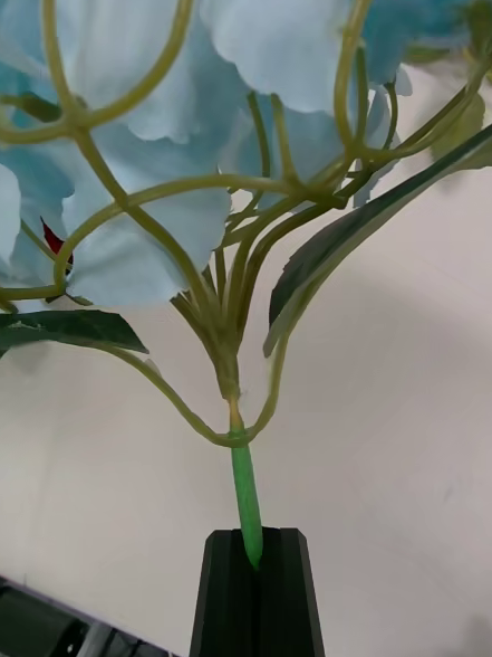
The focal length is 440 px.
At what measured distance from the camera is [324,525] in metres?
0.326

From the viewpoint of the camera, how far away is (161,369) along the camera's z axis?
1.052 ft

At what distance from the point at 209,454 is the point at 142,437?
0.053m

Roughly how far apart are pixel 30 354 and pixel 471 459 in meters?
0.329

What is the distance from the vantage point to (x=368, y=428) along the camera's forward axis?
304 millimetres

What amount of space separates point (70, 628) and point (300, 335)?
54.4cm

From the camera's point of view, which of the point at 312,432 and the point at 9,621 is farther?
the point at 9,621

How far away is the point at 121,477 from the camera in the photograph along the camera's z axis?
1.140ft

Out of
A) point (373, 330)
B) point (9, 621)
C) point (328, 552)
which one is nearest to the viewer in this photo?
point (373, 330)

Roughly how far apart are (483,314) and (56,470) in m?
0.339

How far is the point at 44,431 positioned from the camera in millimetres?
351

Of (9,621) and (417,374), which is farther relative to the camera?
(9,621)

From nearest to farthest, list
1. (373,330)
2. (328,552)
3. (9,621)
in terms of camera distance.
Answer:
(373,330), (328,552), (9,621)

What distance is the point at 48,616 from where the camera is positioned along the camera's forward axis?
22.74 inches

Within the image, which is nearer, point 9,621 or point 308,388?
point 308,388

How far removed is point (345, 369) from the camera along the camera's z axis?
29.7cm

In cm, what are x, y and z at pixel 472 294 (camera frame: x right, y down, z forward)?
(14.2, -2.1, 27.2)

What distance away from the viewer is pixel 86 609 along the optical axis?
38.5 cm

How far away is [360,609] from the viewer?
13.27 inches

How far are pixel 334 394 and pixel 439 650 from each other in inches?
8.70

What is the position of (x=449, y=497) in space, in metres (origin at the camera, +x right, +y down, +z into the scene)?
(0.142, 0.118, 0.305)

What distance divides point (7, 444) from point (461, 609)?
14.79 inches

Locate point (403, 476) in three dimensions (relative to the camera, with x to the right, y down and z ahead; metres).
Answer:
(0.111, 0.104, 0.307)
